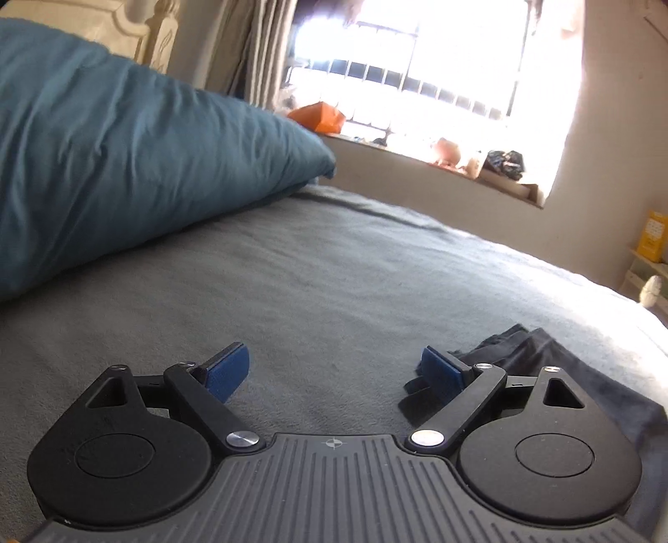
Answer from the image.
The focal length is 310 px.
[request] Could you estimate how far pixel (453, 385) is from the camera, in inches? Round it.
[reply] Somewhere near 4 in.
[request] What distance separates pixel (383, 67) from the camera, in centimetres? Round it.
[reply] Maybe 170 cm.
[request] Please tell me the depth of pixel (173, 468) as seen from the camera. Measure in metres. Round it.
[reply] That's 0.05 m.
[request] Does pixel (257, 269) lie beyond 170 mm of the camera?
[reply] yes
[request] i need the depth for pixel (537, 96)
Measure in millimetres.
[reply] It's roughly 1401 mm from the lens.
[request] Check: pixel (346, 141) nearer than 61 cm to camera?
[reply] no
